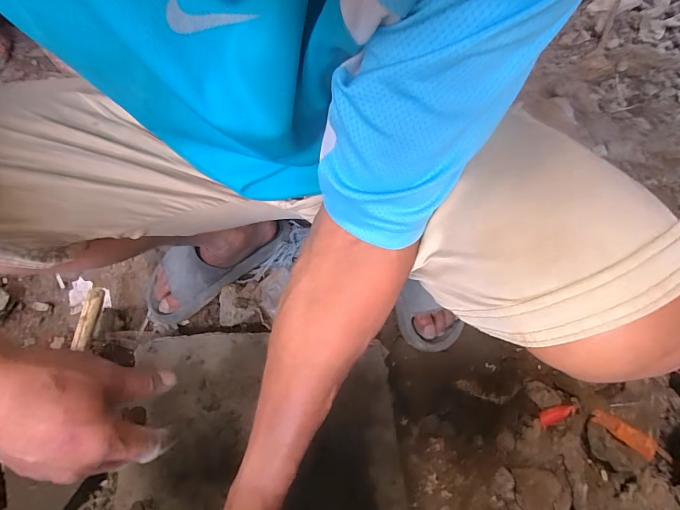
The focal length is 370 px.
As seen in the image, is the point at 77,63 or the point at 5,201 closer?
the point at 77,63

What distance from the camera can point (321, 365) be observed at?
0.30m

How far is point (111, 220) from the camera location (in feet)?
1.21

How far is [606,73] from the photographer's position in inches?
34.26

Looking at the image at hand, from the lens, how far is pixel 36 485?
50.3 cm

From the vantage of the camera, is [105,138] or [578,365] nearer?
[578,365]

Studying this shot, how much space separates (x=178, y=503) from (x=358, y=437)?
0.26m

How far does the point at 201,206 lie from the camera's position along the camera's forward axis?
0.43 meters

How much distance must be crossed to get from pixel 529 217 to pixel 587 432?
47.6 centimetres

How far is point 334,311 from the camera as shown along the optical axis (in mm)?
293

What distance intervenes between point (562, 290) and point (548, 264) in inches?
0.66

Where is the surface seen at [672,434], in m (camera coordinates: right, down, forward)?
(0.475, 0.256, 0.526)

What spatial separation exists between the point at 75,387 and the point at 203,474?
0.34 m

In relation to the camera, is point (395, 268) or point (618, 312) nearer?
point (618, 312)

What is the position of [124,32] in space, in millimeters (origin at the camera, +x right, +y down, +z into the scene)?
(-118, -122, 201)

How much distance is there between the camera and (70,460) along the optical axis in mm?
251

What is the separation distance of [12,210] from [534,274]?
39.9 centimetres

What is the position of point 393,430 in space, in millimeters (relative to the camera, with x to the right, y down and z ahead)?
(76, 252, 529)

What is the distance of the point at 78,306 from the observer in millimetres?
704

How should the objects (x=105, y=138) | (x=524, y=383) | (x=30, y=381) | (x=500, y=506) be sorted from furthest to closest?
(x=524, y=383)
(x=500, y=506)
(x=105, y=138)
(x=30, y=381)

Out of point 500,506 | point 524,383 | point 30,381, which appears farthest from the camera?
point 524,383

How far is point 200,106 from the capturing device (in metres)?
0.24

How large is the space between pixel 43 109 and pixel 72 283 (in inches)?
19.14
